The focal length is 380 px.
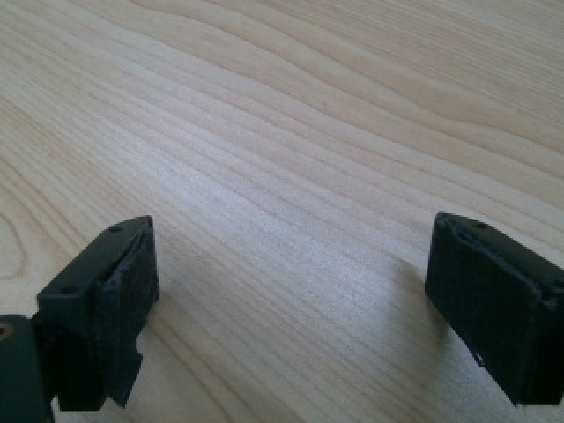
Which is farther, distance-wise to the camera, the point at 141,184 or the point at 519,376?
the point at 141,184

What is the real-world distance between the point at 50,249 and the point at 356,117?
0.107 m

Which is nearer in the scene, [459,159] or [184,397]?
[184,397]

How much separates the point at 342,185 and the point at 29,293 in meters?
0.096

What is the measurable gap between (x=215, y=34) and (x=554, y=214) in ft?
0.448

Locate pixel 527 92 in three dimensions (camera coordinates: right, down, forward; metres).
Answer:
(0.090, -0.044, 0.145)

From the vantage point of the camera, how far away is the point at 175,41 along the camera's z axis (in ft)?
0.501

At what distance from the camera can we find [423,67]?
0.491 feet

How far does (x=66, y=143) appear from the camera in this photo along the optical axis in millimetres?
125

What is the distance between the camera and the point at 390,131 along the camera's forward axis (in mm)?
133

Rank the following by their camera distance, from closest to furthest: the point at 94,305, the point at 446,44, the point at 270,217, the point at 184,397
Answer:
1. the point at 94,305
2. the point at 184,397
3. the point at 270,217
4. the point at 446,44

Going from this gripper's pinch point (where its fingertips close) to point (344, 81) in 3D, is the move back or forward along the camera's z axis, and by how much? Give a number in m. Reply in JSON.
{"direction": "forward", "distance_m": 0.032}

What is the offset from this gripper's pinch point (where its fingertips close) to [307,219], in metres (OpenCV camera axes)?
(0.005, -0.004, 0.002)

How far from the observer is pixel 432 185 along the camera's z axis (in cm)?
12.3

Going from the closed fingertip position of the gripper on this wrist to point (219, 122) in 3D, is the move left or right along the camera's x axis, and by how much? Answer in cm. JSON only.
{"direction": "left", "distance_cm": 2.4}

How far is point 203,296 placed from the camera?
103mm

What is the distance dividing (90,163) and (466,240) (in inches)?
4.35

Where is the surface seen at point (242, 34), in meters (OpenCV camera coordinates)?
(-0.016, -0.073, 0.156)

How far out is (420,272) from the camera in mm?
109

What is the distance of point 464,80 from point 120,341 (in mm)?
145

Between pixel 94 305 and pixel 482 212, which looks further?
pixel 482 212

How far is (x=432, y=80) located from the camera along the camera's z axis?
14.7cm

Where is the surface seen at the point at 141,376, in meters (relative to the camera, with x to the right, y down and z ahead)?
(-0.035, 0.041, 0.093)

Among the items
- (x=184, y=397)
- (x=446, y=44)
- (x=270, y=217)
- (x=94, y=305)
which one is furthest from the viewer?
(x=446, y=44)

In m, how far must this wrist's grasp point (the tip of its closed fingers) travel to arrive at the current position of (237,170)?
0.028

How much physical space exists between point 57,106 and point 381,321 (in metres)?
0.130

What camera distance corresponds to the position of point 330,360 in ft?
0.316
